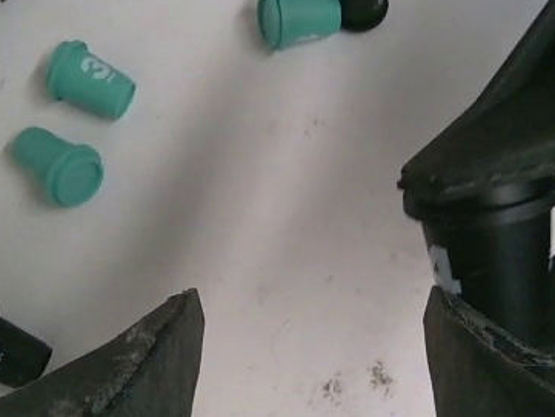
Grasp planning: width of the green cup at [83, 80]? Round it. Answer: ~3 centimetres
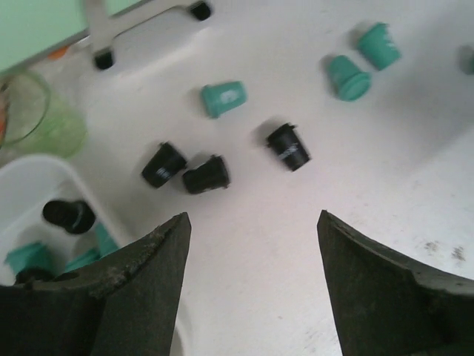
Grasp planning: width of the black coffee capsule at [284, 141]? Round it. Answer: ~3 centimetres
